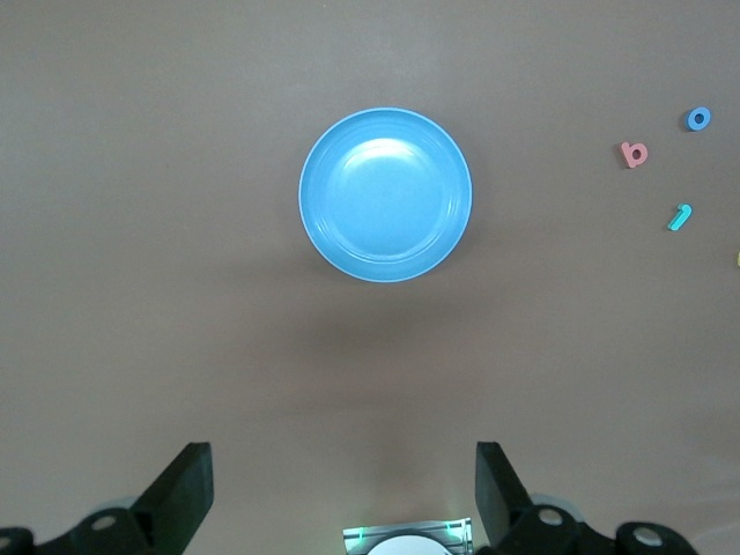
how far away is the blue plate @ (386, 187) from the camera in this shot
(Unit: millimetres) 525 millimetres
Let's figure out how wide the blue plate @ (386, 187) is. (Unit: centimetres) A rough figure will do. 20 centimetres
